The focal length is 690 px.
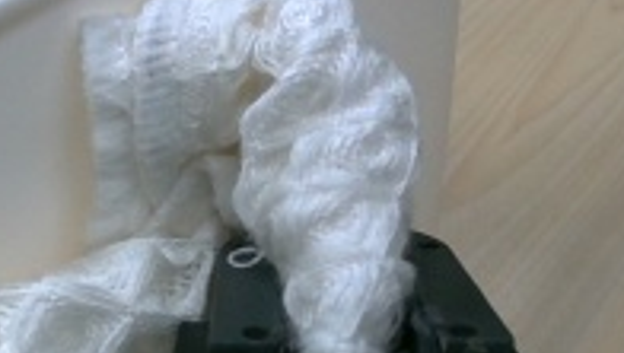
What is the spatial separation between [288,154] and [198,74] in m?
0.016

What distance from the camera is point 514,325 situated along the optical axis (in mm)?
210

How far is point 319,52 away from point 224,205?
26 millimetres

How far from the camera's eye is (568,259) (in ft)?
0.745

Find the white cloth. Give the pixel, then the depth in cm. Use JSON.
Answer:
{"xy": [316, 268], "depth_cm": 8.6}

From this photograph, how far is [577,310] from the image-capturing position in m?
0.213

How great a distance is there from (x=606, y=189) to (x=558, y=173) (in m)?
0.017

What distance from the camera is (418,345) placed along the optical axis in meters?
0.084

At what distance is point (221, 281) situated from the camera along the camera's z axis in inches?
3.49

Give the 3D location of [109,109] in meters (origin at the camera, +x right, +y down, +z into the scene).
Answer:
(-0.027, -0.009, 0.093)

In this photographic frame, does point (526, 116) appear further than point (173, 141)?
Yes

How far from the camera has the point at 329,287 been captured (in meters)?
0.084

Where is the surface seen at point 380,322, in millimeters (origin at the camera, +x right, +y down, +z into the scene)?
(8, 18, 84)

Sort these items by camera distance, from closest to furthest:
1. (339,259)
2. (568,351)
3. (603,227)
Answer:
(339,259) < (568,351) < (603,227)

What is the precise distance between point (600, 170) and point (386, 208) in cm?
19.0

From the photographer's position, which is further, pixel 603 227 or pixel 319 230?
pixel 603 227

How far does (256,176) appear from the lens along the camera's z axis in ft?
0.301

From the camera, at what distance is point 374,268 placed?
0.086 meters
